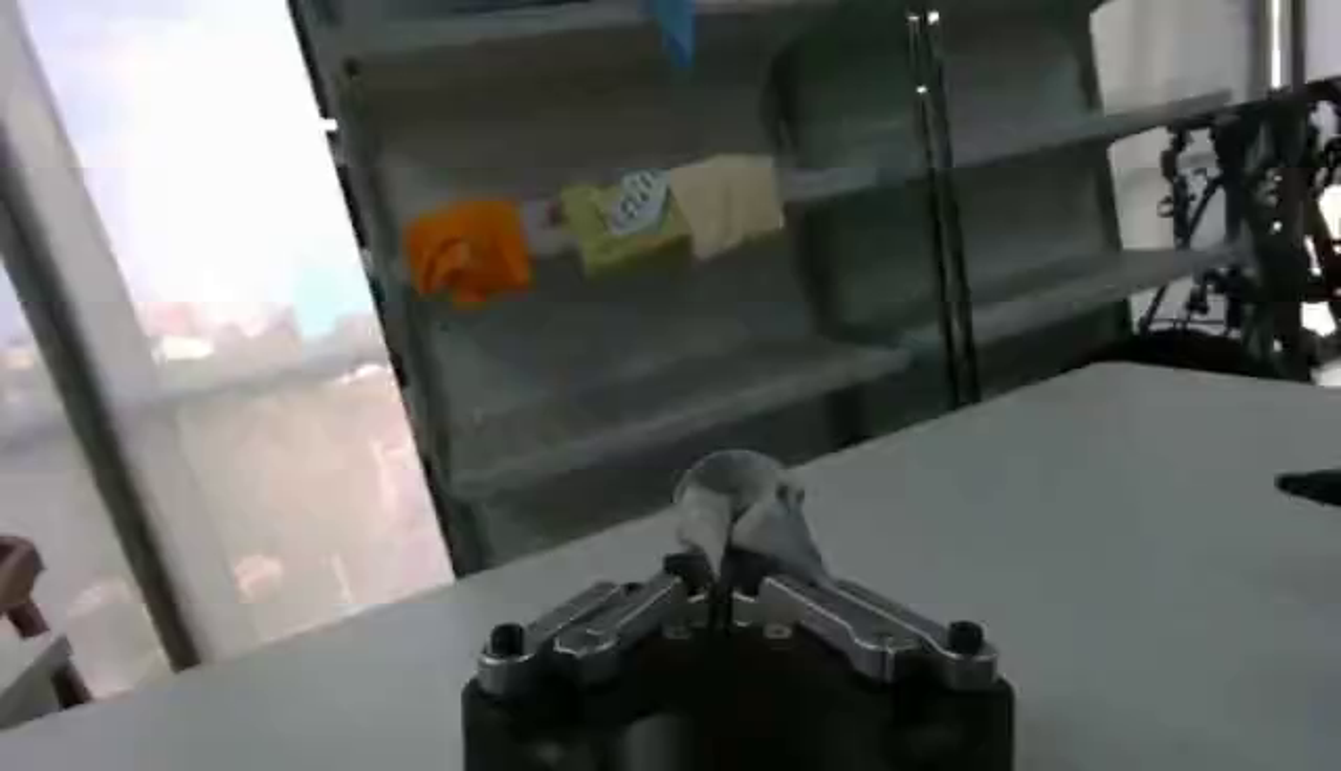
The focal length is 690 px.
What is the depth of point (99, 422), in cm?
148.9
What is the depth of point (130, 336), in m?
1.487
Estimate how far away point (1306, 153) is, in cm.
186.8
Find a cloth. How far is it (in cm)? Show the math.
Pixel: (468, 239)
Endpoints: (411, 266), (525, 242)
Apparent size = √((525 − 411)² + (266 − 242)²) = 116 px
Physical size ≈ 18.1 cm
Depth = focal length × physical size / apparent size = 690 × 18.1 / 116 = 107.7 cm
